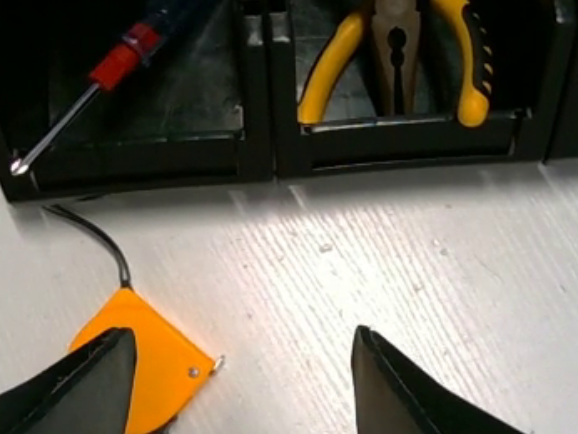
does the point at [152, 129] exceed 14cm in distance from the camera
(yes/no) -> yes
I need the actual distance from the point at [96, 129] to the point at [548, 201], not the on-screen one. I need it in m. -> about 0.224m
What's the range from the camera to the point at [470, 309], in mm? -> about 307mm
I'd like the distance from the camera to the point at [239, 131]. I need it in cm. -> about 28.0cm
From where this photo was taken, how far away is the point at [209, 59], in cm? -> about 33.6cm
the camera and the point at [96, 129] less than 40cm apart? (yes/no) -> yes
